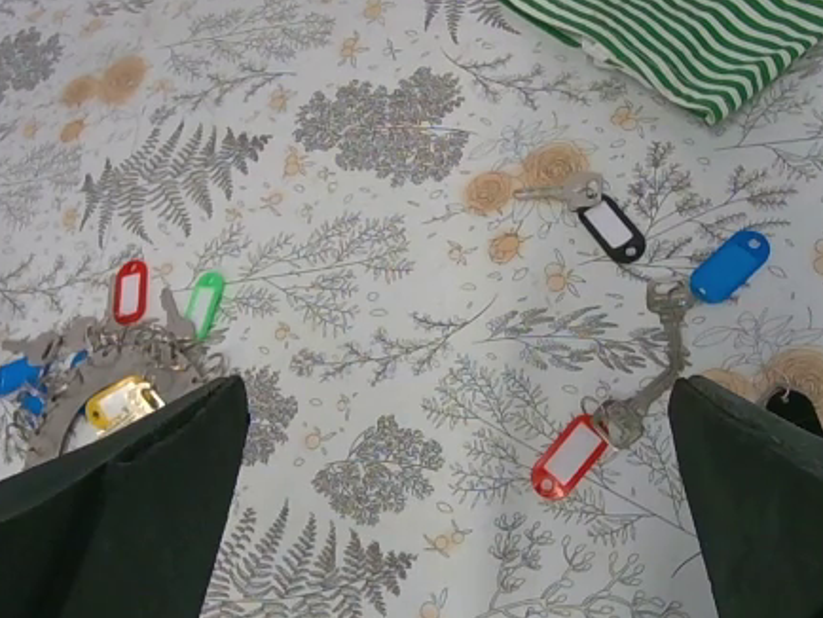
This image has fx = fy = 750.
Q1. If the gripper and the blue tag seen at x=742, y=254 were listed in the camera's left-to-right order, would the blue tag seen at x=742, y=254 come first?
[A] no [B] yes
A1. A

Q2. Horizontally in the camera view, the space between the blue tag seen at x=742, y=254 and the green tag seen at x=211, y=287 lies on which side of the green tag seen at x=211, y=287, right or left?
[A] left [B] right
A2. B

